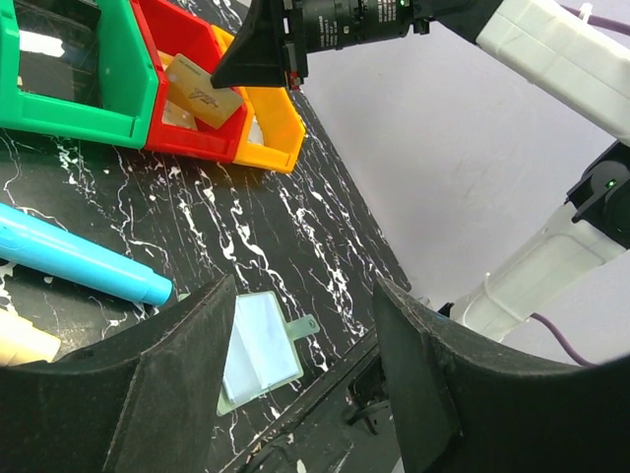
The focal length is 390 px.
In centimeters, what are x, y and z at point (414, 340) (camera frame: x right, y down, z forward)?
(2.6, 2.4, 9.3)

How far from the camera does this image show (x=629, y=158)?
372 mm

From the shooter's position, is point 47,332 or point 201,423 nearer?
point 201,423

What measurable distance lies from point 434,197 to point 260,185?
1.244 feet

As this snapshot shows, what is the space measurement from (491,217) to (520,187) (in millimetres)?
70

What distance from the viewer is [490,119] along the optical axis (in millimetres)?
691

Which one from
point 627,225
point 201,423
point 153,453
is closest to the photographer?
point 153,453

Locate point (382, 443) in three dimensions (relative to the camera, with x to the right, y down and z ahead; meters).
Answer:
(0.096, 0.262, 0.491)

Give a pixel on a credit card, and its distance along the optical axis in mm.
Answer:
(205, 96), 425 mm

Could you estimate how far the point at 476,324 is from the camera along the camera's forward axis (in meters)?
0.456

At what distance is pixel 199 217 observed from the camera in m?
0.433

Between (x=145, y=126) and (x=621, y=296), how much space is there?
2.464 feet

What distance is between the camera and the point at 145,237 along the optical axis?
14.43 inches

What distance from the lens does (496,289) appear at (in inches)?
17.16

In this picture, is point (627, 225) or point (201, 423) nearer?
point (201, 423)

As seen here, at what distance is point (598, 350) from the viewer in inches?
26.00

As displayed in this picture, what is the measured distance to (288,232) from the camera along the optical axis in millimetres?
552

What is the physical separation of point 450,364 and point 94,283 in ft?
0.949
